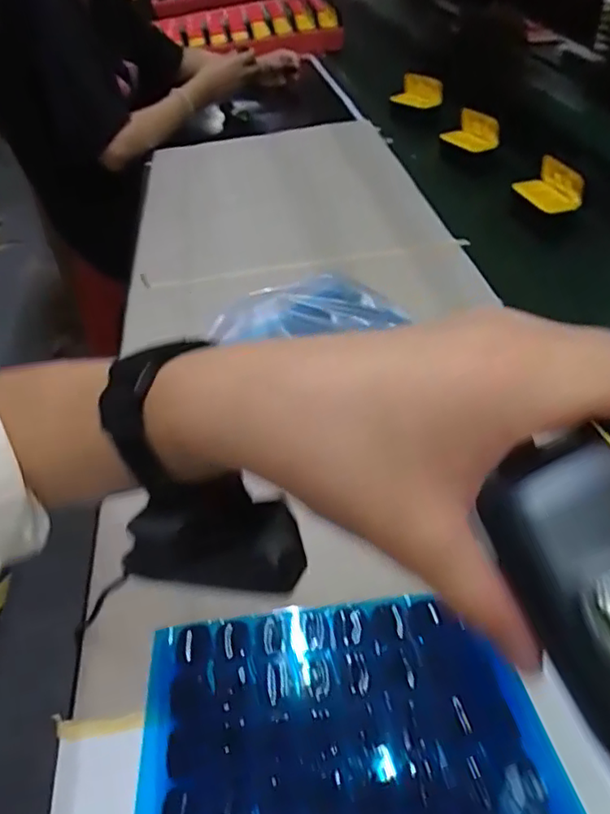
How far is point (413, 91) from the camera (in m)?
0.986
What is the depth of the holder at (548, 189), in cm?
71.6
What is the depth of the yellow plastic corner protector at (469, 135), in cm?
85.6
